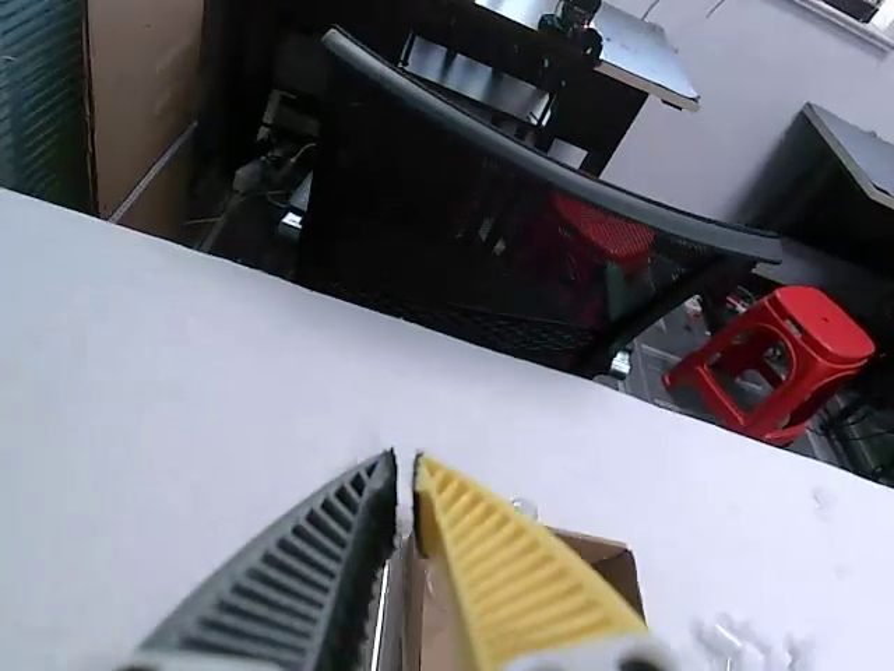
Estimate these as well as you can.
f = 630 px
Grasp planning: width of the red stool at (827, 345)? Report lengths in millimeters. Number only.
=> 383
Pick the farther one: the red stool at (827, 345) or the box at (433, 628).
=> red stool
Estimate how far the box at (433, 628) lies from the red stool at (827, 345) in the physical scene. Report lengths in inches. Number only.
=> 72.5
